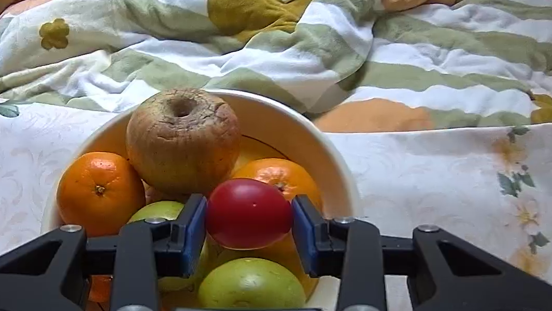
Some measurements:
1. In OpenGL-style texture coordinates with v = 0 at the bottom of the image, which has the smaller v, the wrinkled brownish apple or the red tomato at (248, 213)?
the red tomato
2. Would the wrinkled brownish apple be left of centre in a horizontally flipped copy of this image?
no
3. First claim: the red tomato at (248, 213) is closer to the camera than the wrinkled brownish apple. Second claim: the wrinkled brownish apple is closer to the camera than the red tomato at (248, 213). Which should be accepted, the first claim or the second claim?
the first claim
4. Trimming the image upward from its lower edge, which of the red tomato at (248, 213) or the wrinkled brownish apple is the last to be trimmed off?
the wrinkled brownish apple
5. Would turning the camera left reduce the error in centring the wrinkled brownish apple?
yes
